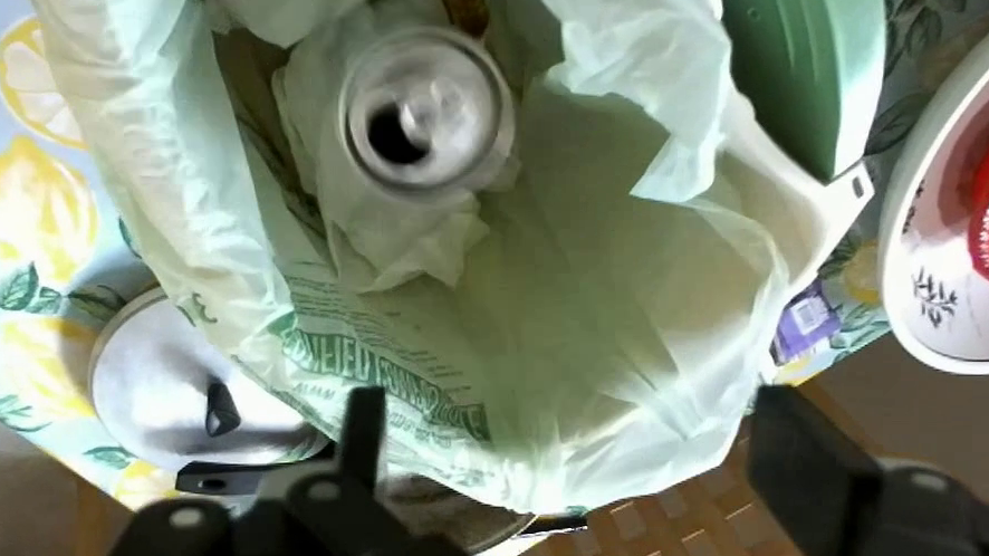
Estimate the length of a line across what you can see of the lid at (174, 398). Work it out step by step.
True span ~ 12.4 cm
Opposite edges: (102, 333), (248, 464)
Apparent span = sqrt((248 - 102)**2 + (464 - 333)**2) = 196 px
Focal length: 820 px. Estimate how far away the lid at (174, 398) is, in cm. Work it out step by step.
Distance from the camera = focal length * true span / apparent span = 820 * 12.4 / 196 = 51.9 cm
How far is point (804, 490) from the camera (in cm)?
14.4
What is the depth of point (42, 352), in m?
0.513
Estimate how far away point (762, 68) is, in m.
0.266
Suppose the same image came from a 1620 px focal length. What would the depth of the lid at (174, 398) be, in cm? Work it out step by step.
Distance from the camera = focal length * true span / apparent span = 1620 * 12.4 / 196 = 102.5 cm
